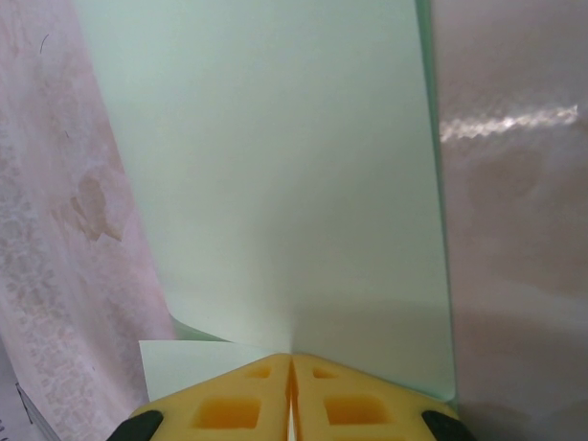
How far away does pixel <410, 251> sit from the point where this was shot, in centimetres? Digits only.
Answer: 6.5
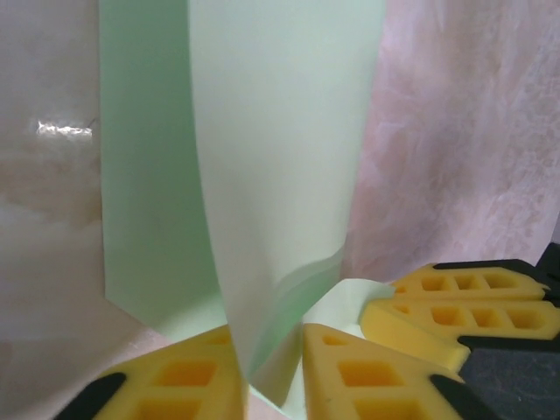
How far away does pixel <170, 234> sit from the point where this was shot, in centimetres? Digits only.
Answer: 9.1
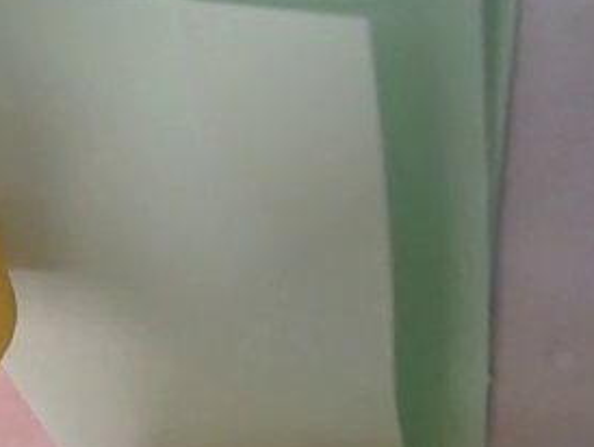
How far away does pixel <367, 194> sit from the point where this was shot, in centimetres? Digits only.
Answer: 6.7
